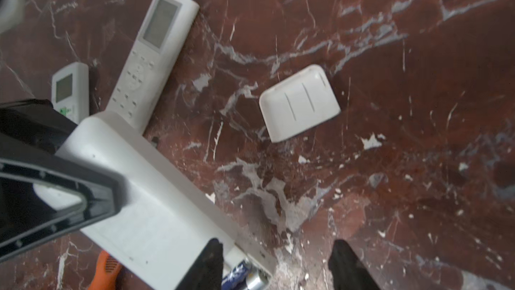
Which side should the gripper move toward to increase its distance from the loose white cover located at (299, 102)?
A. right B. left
B

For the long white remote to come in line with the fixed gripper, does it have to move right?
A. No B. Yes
B

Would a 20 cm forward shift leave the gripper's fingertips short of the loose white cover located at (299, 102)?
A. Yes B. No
B

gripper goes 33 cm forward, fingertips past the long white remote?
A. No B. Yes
B

